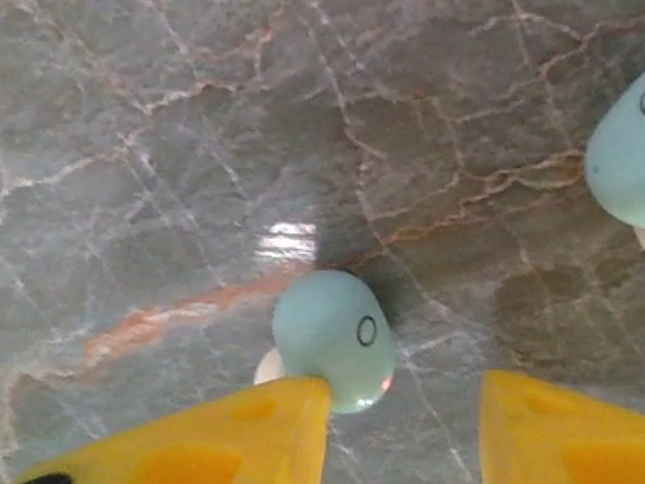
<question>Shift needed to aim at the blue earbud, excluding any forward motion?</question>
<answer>1.0 cm left; 0.9 cm up</answer>
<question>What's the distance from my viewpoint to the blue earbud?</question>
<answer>9.3 cm</answer>
